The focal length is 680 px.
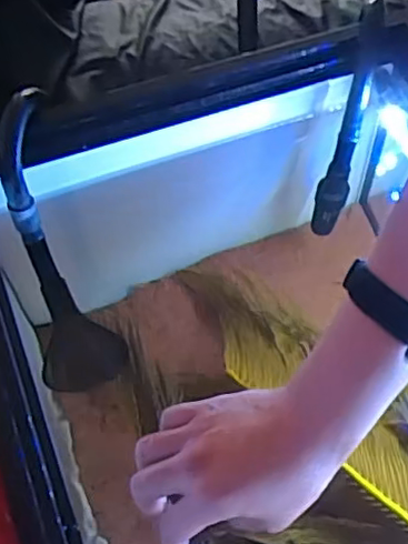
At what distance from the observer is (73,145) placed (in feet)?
1.748

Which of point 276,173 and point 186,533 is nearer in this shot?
point 186,533

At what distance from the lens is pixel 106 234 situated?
0.660 meters

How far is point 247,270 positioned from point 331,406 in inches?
12.69

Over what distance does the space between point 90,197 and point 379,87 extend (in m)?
0.267

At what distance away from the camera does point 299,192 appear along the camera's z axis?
686 mm

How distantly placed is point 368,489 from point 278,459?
173mm

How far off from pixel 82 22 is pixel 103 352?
582 millimetres

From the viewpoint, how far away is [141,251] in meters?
0.686

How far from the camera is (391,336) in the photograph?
0.362 meters

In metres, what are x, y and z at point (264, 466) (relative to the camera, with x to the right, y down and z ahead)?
(0.034, 0.112, 0.381)

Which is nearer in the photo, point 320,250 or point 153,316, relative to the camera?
point 320,250

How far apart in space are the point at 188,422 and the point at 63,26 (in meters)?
0.654

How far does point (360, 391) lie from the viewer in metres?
0.372

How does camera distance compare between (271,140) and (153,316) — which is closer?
(271,140)

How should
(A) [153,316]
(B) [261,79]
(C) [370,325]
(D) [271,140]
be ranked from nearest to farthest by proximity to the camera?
(C) [370,325] → (B) [261,79] → (D) [271,140] → (A) [153,316]

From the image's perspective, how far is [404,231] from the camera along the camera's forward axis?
1.168ft

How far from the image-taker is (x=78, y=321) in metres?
0.529

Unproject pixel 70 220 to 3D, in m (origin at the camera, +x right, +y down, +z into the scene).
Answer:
(-0.119, -0.045, 0.627)

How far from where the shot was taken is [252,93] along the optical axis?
55.8 centimetres

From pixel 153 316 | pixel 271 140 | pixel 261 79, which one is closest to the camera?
pixel 261 79

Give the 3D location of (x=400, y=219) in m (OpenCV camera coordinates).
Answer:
(0.104, -0.028, 0.358)

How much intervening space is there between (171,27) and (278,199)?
1.224 ft
